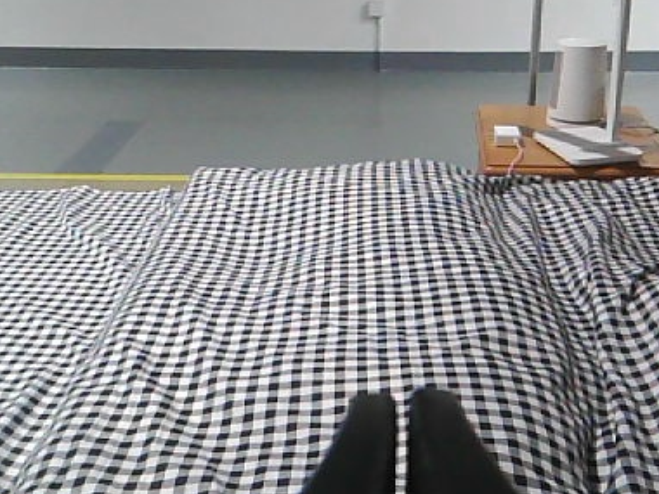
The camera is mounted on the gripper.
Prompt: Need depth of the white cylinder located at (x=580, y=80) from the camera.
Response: approx. 186.0cm

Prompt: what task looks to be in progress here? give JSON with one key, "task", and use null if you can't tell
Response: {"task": null}

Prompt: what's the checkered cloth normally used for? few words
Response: covering a surface, like a tablecloth

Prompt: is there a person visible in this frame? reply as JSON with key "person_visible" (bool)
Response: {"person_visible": false}

